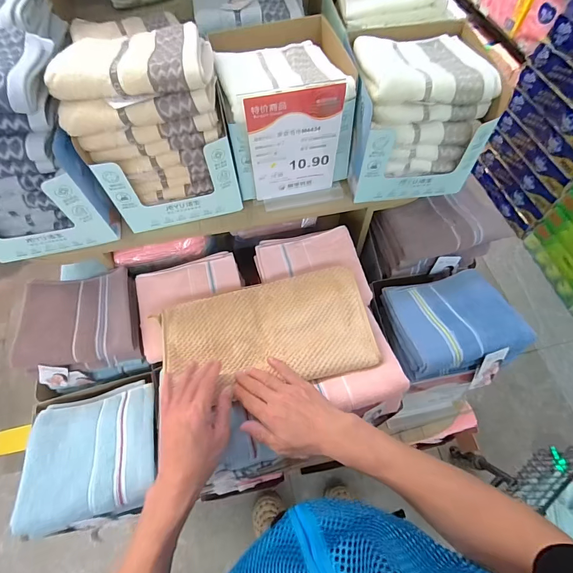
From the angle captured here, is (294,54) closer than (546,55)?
Yes

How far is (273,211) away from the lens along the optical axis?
0.648 metres

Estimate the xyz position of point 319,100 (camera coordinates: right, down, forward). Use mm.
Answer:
(45, -256, 474)

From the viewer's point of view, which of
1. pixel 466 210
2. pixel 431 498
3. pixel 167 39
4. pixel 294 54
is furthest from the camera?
pixel 466 210

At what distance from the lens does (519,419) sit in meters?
1.596

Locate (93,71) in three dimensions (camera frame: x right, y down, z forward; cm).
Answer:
(-23.6, -26.3, 42.0)

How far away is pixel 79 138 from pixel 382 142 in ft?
1.397

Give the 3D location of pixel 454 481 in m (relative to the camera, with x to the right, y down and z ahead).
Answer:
(0.175, 0.203, 0.358)

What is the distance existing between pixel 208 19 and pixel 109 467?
0.740 m

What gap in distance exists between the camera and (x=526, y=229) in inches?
74.06

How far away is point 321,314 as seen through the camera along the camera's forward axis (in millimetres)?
575

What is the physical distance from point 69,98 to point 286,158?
0.301m

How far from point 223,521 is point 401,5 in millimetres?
1653

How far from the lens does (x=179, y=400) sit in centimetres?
46.3

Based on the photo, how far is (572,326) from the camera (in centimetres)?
168.7

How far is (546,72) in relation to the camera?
4.882 feet

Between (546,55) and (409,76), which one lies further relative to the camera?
(546,55)

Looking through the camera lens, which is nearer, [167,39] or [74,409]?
[167,39]

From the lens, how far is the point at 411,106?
507 millimetres

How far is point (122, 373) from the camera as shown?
25.66 inches

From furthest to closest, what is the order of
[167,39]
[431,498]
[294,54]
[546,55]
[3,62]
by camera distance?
[546,55] → [294,54] → [167,39] → [3,62] → [431,498]

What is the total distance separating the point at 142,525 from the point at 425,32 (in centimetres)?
82.4

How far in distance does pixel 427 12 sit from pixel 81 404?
0.874 metres
